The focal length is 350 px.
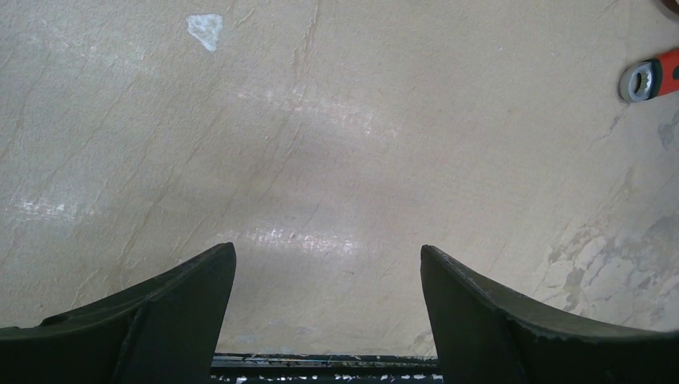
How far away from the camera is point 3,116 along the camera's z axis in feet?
0.49

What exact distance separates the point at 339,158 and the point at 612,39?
0.825 feet

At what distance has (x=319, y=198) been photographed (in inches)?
8.43

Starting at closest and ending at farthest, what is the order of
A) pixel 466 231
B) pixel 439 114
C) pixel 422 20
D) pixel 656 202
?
pixel 422 20
pixel 439 114
pixel 466 231
pixel 656 202

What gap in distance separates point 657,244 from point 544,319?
433 millimetres

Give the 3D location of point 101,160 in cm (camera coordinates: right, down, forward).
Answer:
(-11.8, -1.6, 16.7)

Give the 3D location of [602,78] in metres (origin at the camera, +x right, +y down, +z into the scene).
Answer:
(0.215, -0.096, 0.283)

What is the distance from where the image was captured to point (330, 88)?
0.658 feet

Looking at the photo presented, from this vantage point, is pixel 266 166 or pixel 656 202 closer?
pixel 266 166

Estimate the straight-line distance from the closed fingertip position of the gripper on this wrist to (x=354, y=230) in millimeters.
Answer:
82

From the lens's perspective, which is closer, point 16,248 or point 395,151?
point 16,248

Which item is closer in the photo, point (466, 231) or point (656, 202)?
point (466, 231)

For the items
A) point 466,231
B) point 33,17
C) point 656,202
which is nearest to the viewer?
point 33,17

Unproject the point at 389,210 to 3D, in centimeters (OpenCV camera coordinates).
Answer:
(3.1, 1.2, 23.5)

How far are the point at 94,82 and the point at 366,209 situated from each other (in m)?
0.16

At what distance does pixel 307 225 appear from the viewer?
21.5cm

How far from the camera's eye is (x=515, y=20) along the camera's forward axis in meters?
0.24

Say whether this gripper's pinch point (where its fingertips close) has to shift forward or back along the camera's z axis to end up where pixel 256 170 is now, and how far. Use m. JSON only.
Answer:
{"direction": "forward", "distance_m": 0.047}

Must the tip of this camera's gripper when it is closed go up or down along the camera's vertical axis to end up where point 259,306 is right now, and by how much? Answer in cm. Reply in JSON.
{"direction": "down", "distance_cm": 4.6}

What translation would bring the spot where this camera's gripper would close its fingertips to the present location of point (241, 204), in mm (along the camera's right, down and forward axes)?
(-51, -18, 49)

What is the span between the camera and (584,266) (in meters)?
0.34

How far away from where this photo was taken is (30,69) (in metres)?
0.15

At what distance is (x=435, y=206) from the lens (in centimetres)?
24.9

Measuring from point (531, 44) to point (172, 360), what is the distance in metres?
0.28

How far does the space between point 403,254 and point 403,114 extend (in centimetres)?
9.8

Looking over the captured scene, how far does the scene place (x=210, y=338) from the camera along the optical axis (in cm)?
11.8

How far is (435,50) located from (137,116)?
0.578 ft
